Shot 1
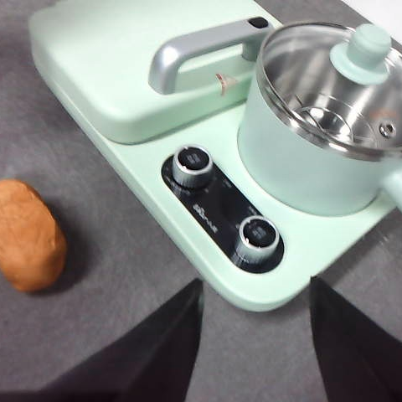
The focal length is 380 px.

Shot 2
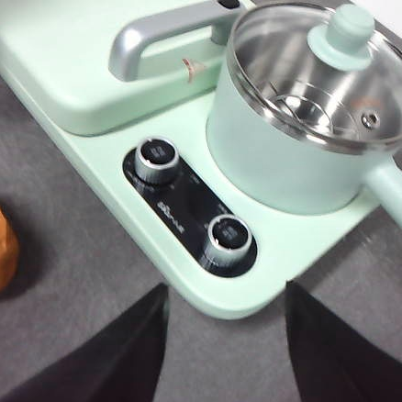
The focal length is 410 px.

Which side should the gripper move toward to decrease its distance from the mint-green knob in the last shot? Right
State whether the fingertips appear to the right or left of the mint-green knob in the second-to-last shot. Left
